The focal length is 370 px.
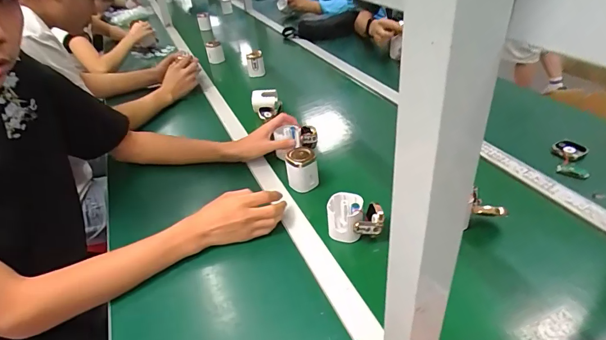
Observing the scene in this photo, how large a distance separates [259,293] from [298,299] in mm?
62

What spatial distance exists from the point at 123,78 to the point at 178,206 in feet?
2.14

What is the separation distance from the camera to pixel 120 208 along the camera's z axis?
36.57 inches

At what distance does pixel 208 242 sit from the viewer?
2.069ft

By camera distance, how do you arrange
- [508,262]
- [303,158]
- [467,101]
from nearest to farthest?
[467,101] → [508,262] → [303,158]

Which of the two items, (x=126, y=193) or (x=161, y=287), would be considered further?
(x=126, y=193)

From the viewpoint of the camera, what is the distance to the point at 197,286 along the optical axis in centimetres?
58.7

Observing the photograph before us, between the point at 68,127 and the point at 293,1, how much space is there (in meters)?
1.36

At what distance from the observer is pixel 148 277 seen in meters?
0.60

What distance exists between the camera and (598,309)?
559mm

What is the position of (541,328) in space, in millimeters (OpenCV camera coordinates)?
(360, 240, 567)

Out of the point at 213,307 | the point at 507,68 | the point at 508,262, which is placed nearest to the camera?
the point at 213,307

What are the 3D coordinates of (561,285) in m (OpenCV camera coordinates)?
(0.404, 0.181, 0.585)

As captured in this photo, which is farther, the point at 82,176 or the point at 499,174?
the point at 82,176

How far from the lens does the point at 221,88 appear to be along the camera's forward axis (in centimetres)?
176.4

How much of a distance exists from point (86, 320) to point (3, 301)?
17.9 centimetres

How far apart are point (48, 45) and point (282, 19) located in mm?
1506

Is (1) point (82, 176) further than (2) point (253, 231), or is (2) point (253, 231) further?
(1) point (82, 176)

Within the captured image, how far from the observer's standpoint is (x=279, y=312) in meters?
0.53

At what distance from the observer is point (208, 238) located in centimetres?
62.6

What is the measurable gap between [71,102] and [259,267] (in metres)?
0.53

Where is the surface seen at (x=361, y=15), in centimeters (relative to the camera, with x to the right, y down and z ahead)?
(24.2, -63.9, 154.6)

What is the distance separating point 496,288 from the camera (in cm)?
60.4
